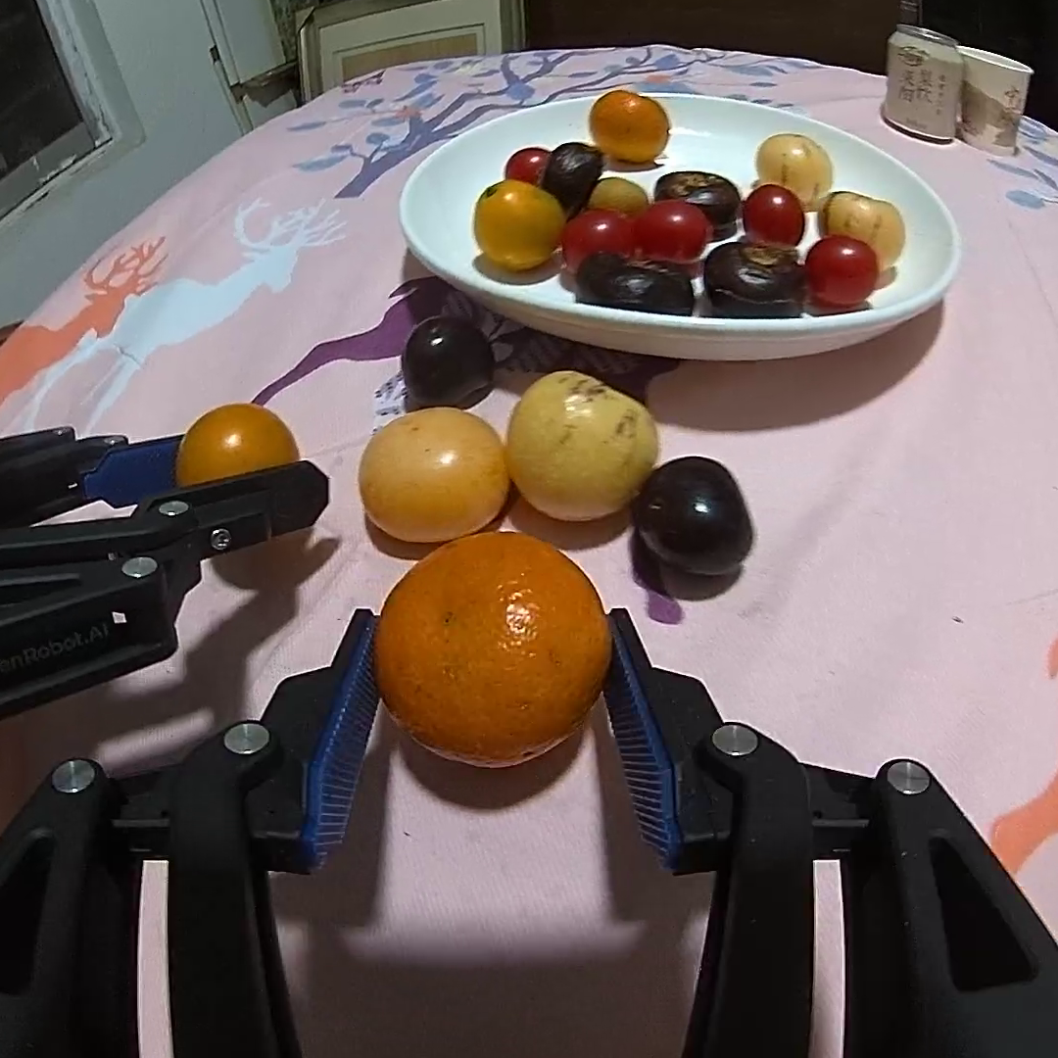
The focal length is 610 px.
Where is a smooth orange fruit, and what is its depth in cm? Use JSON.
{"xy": [492, 638], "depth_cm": 10.1}
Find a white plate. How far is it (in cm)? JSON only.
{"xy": [715, 134], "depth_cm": 30.7}
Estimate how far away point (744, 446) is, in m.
0.18
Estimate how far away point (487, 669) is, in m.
0.10
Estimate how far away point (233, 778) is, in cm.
6.7
